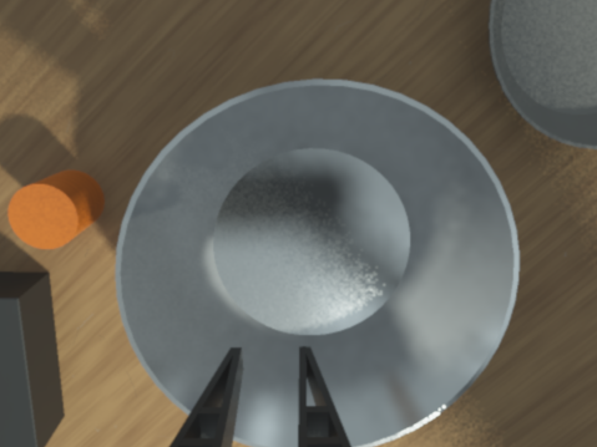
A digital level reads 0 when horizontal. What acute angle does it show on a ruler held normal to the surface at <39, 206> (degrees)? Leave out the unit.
90
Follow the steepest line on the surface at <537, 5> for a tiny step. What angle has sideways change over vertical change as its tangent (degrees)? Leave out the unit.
90
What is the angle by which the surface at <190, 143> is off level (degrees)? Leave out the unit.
60
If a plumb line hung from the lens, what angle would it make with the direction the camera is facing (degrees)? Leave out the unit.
17
